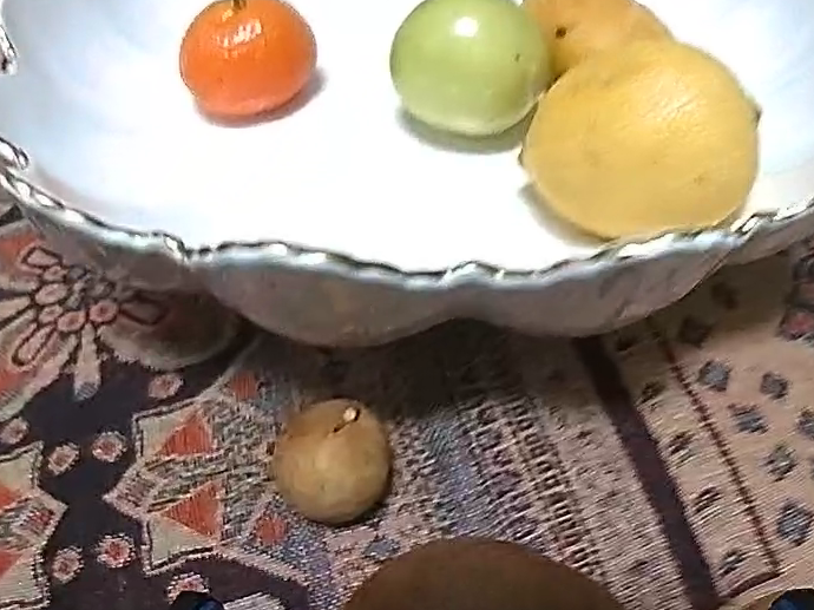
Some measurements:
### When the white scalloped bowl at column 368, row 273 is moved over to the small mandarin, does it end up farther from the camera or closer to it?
farther

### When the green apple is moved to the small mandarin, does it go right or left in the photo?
left

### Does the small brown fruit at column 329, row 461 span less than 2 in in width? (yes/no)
yes

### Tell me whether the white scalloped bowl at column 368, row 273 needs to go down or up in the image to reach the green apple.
up

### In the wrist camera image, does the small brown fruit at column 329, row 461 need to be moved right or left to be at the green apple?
right

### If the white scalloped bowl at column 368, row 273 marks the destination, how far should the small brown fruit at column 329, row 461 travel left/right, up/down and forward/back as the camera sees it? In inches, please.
right: 0.5 in, up: 1.3 in and back: 1.3 in

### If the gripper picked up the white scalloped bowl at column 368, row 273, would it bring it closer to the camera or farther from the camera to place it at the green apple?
farther

